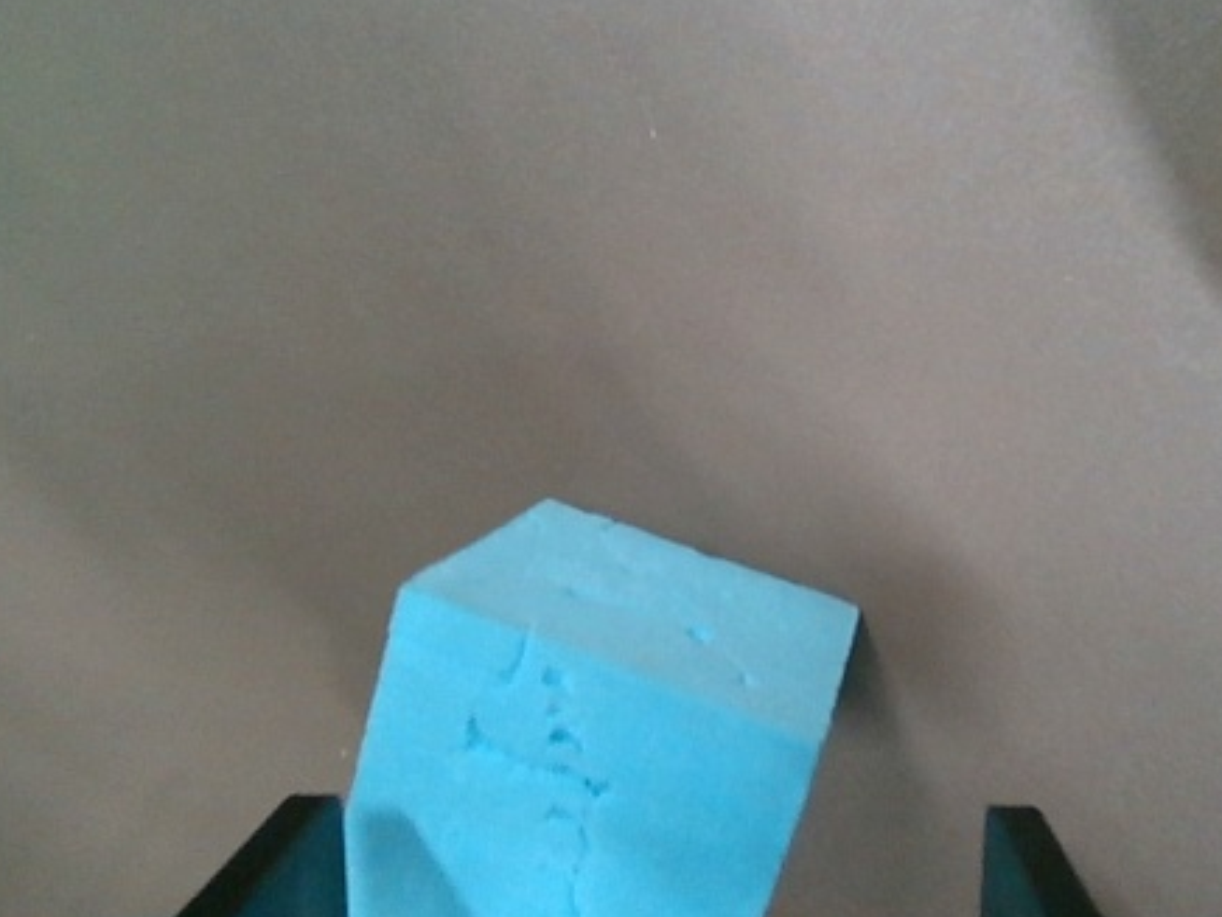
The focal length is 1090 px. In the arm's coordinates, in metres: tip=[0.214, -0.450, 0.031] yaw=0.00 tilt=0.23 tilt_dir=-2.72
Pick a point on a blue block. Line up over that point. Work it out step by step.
Blue block: at (601, 789)
Where the gripper would land: (666, 860)
Error right in the picture ~ -0.004 m
Error up in the picture ~ 0.019 m
Picture right, in the arm's axes = (cos(yaw), sin(yaw)) = (cos(0.00), sin(0.00)) = (1.000, 0.000)
Picture up, in the arm's axes = (-sin(yaw), cos(yaw)) = (0.000, 1.000)
Move = error right * picture right + error up * picture up = -0.004 * (1.000, 0.000) + 0.019 * (0.000, 1.000) = (-0.004, 0.019) m
New position = tip + move = (0.214, -0.450) + (-0.004, 0.019) = (0.210, -0.431) m
Length of the move = sqrt((-0.004)**2 + 0.019**2) = 0.019 m
Lined up already (within 0.02 m)? 0.019 < 0.02, so yes
